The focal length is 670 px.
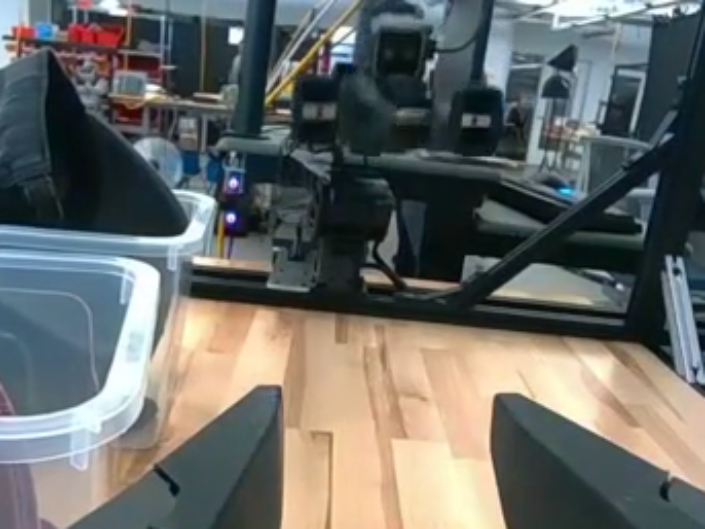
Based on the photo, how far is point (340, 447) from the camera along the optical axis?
1.435 ft

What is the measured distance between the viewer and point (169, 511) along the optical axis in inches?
2.48

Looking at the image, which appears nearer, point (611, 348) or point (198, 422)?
point (198, 422)

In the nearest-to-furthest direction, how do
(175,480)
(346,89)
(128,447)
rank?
(175,480) → (128,447) → (346,89)

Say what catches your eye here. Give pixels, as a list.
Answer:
- black hat (13, 143)

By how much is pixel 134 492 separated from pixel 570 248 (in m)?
0.820

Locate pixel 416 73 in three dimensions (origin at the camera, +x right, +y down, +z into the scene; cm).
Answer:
(5.6, -16.8, 60.1)

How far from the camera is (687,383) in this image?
63.7 centimetres

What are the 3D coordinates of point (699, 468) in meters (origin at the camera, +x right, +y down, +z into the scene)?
(0.254, 0.149, 0.482)

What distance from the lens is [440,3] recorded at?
1070mm

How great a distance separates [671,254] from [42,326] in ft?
2.080

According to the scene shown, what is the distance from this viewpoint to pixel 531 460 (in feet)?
0.291

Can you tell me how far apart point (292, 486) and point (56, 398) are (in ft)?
0.474

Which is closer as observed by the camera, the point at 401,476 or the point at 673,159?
the point at 401,476

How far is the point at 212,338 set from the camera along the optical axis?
22.77 inches

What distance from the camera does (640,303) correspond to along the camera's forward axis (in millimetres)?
734

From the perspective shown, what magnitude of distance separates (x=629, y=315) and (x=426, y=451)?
15.41 inches

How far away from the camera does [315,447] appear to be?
17.04 inches
